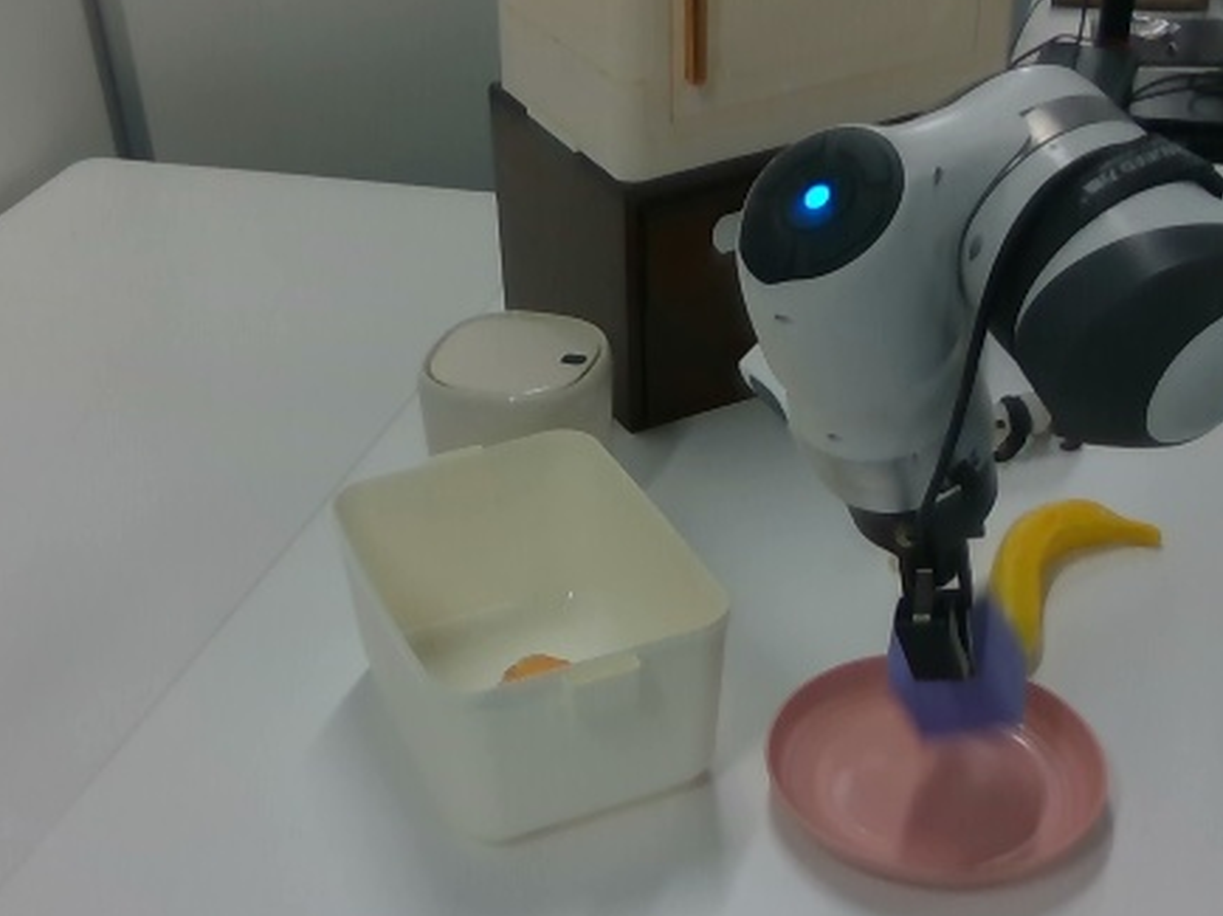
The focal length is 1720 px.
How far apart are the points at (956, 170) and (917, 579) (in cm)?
24.4
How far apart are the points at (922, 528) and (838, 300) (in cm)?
18.5
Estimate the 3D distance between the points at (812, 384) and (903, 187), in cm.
9.4
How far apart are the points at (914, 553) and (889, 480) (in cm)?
8.0
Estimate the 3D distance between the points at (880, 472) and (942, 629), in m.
0.114
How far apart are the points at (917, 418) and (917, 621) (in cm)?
14.1
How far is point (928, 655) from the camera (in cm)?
86.8
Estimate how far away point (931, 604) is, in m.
0.852
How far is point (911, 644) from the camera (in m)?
0.860
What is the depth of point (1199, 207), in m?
0.652
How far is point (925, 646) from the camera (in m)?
0.865
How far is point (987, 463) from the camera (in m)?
0.824
